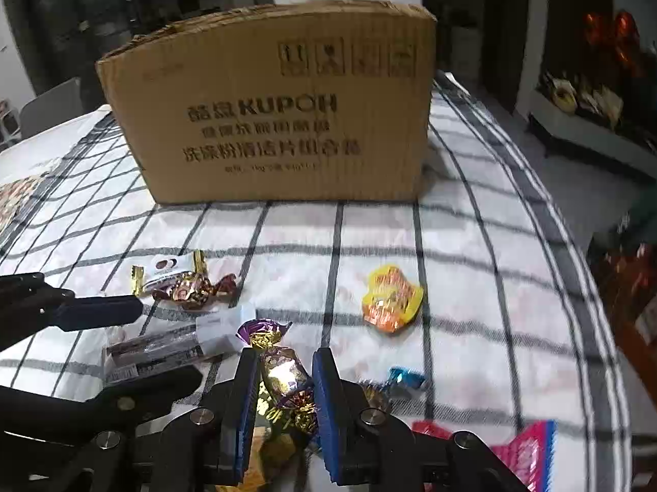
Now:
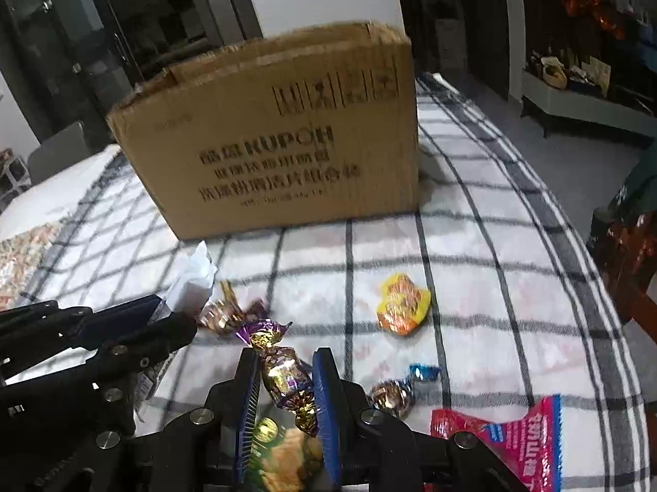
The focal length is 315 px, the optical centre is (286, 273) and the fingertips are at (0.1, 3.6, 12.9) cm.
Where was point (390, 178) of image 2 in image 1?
[392, 161]
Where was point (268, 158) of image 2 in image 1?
[262, 122]
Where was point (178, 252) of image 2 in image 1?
[153, 215]
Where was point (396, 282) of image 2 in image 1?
[386, 274]
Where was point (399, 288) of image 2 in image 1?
[389, 280]
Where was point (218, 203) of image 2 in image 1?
[202, 166]
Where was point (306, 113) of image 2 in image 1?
[311, 77]
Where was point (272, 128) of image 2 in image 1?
[271, 89]
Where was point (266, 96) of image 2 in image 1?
[270, 52]
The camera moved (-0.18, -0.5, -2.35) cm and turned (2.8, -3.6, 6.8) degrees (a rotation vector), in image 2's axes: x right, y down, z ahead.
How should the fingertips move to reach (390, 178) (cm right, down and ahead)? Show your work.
Match in image 1: (392, 161)
Lens distortion: too large to triangulate
Depth by eye ≈ 22.8 cm
Right of the camera ≈ 8.1 cm
Down from the camera ≈ -7.4 cm
From the fingertips = (right, down, depth) − fingertips = (8.1, -7.4, 22.8) − (0.1, 3.6, 12.9) = (8.0, -11.0, 9.9) cm
Would the fingertips close on that exact spot? no
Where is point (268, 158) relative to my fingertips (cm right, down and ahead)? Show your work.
Match in image 1: (262, 122)
Lens distortion: too large to triangulate
Depth by eye ≈ 22.5 cm
Right of the camera ≈ -1.3 cm
Down from the camera ≈ -8.6 cm
From the fingertips = (right, down, depth) − fingertips = (-1.3, -8.6, 22.5) − (0.1, 3.6, 12.9) = (-1.4, -12.2, 9.6) cm
Would the fingertips close on that exact spot? no
